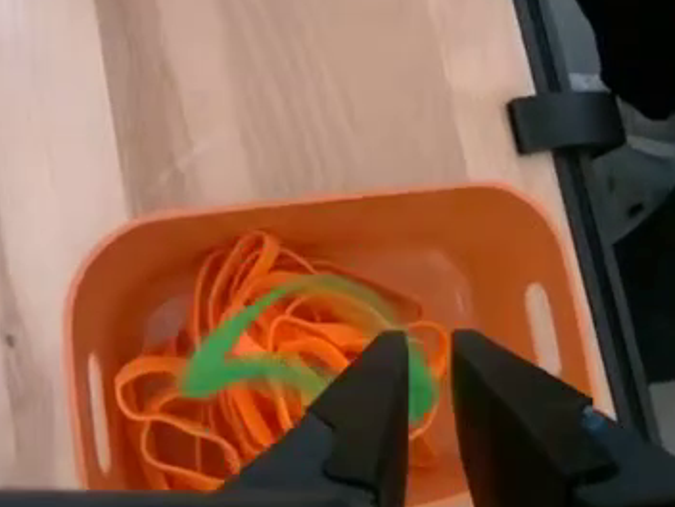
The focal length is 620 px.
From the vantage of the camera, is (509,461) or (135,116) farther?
(135,116)

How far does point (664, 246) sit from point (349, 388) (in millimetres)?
624

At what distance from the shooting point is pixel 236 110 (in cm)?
24.7

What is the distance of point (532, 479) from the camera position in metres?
0.07

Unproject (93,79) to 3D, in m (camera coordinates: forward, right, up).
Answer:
(0.236, -0.091, 0.065)

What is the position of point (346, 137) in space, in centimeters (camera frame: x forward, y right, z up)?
(25.6, 0.4, 4.8)

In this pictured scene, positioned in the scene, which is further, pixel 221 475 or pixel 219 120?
pixel 219 120

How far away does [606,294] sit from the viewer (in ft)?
0.89

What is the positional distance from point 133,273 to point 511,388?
14.5 cm

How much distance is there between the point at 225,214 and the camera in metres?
0.18

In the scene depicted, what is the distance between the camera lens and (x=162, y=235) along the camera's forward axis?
0.18 metres

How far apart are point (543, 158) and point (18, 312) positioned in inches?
8.64

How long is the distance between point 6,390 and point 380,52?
0.631ft

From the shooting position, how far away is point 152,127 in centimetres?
23.8

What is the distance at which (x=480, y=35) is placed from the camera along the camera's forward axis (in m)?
0.28

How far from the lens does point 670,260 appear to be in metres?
0.60

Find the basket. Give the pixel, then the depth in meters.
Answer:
(326, 223), 0.205 meters

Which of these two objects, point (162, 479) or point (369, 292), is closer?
point (162, 479)

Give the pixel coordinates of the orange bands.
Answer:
(200, 410)

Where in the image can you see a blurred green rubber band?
(215, 367)
